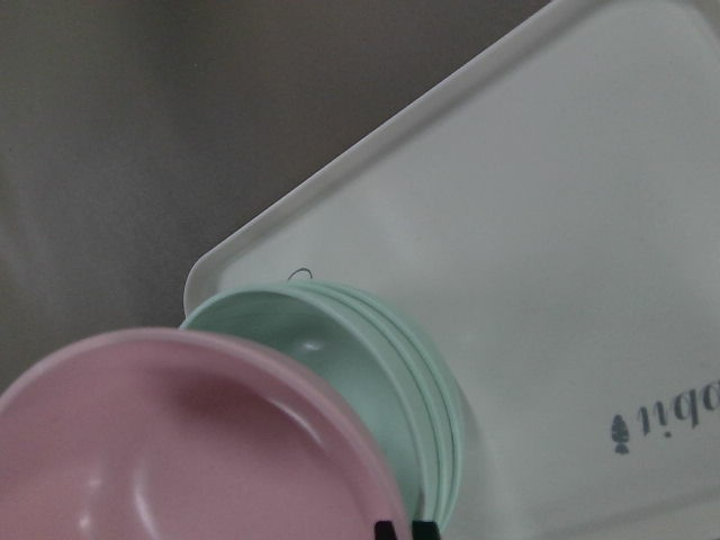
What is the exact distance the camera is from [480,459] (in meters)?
0.256

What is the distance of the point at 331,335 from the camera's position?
271 mm

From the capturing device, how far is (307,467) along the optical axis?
194mm

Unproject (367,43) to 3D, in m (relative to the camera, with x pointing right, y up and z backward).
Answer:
(0.003, 0.116, -0.268)

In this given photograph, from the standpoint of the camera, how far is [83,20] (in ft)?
1.190

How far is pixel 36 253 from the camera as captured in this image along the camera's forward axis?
408 millimetres

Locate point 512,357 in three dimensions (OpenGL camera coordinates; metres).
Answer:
(0.071, -0.042, -0.246)

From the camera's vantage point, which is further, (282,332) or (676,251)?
(282,332)

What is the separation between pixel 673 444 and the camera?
21.8 cm

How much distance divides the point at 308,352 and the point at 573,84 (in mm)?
180

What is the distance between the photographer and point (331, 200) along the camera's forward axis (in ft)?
0.928

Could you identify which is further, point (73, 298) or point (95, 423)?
point (73, 298)

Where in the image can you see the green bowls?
(381, 361)

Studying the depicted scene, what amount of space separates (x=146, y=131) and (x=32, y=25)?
14.8 cm

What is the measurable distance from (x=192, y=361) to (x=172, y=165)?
0.188 m

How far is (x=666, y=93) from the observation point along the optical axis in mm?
210

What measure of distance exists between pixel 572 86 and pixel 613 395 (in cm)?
13.6

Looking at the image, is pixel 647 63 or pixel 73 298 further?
pixel 73 298
